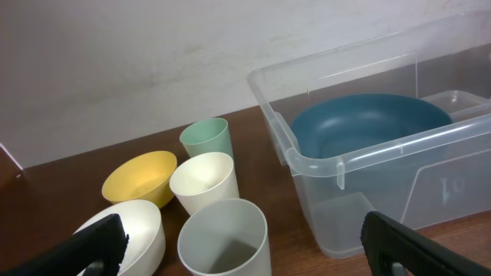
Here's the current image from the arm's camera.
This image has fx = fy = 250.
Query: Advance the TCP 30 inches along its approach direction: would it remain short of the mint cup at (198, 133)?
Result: no
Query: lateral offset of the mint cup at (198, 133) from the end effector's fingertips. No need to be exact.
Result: left by 3 inches
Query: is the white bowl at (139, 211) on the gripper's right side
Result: no
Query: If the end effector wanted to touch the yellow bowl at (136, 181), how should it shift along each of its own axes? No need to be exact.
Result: left by 7 inches, down by 7 inches and forward by 11 inches
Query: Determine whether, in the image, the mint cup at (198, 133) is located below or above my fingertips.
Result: above
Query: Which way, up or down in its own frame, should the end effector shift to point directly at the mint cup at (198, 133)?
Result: down
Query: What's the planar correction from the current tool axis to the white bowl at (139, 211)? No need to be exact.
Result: left by 6 inches and down by 6 inches
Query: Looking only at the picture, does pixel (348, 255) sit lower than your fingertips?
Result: yes
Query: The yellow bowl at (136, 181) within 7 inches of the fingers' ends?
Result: no
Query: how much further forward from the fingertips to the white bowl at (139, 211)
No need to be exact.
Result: 7 inches
